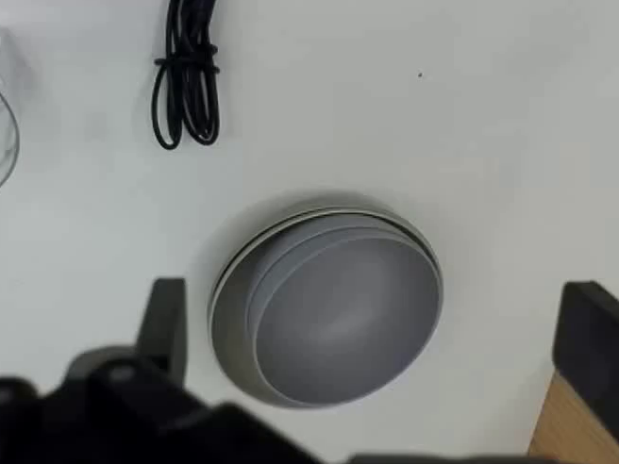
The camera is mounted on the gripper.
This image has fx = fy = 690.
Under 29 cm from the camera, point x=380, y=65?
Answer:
no
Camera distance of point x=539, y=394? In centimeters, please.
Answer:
82.4 cm
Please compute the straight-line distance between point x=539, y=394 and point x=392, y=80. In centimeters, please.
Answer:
43.6 cm
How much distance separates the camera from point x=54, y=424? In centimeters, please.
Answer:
10.7 cm
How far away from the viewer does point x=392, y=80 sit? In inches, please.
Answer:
23.3 in
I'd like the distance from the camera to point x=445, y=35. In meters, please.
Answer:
0.582 m
